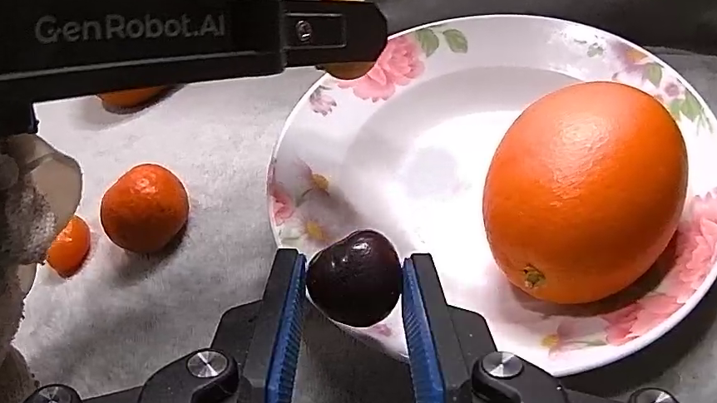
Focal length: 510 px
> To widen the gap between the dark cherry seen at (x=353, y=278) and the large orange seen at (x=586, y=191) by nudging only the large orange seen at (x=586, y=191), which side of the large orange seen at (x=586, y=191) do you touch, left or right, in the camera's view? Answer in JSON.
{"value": "left"}
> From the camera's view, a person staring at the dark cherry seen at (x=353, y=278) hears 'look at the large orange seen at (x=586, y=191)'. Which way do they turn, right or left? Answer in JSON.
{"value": "right"}
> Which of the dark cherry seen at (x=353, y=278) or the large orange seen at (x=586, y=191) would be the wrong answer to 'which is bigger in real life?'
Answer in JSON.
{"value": "the dark cherry"}
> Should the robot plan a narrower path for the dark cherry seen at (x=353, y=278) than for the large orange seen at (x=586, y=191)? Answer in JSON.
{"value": "yes"}
